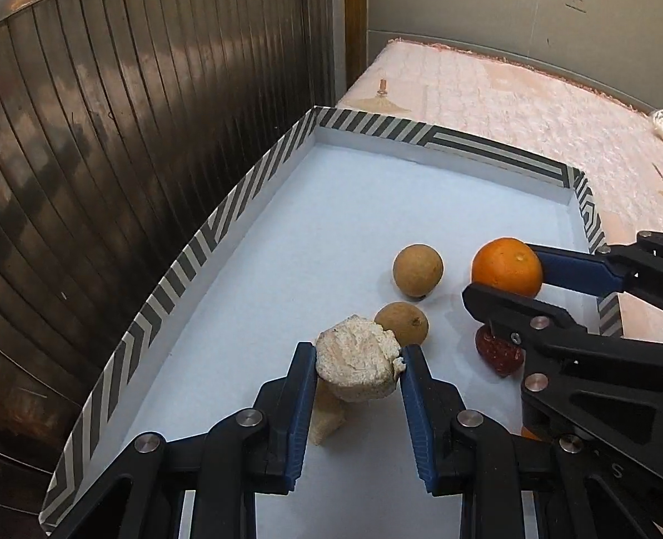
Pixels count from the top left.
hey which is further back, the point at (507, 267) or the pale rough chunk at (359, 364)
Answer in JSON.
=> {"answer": "point at (507, 267)"}
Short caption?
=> Gripper holding a pale chunk over a tray
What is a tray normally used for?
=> A tray is normally used for holding or carrying things.
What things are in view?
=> Black and blue grippers, a pale rough chunk, two round brown items, an orange fruit, a dark red wrinkled item, a white tray with a striped rim, and a pink cover.
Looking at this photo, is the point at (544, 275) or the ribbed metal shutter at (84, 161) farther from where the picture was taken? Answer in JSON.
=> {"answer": "ribbed metal shutter at (84, 161)"}
